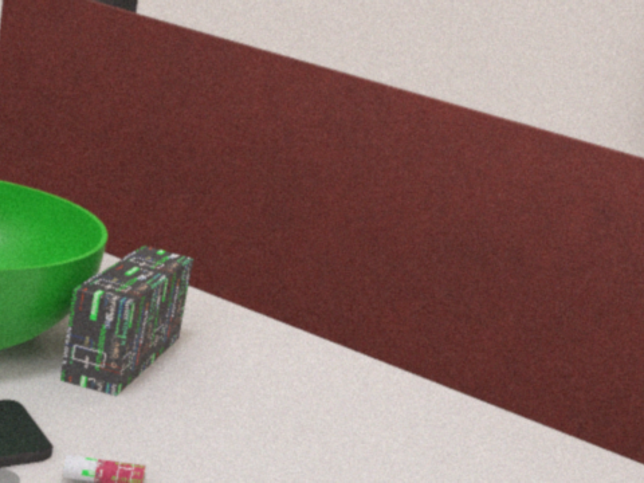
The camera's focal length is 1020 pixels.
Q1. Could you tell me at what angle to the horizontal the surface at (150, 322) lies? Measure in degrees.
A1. About 90 deg.

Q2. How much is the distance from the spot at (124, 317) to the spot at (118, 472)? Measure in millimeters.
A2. About 140 mm.

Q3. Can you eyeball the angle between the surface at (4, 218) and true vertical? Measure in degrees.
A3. About 13 deg.

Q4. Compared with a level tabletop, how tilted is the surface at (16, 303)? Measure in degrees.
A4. About 79 deg.

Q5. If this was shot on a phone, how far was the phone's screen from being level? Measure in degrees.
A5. About 74 deg.

